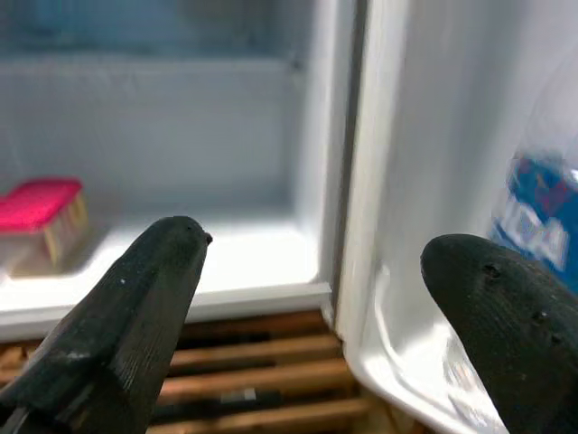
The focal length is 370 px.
From the viewpoint of this photo, the point at <452, 243> is 9.0 cm away.
From the viewpoint of this photo, the point at <370, 25> is 20.8 cm away.
From the viewpoint of this photo, the point at <267, 227> is 43.9 cm away.
